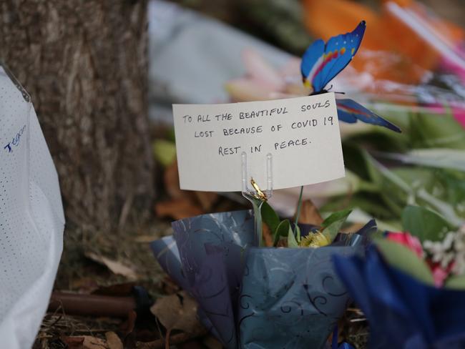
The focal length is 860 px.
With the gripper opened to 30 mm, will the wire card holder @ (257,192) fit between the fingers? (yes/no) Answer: yes
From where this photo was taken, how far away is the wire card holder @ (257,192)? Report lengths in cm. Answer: It's about 48.9 cm away.
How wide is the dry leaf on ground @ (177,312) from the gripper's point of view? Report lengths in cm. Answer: Probably around 3.3 cm.
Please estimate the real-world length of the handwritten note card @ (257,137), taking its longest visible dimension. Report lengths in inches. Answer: It's about 3.7 in long.
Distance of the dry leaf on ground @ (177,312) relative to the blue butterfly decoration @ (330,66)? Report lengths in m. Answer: Looks like 0.178 m.
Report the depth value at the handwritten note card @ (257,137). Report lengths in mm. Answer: 498 mm, roughly.
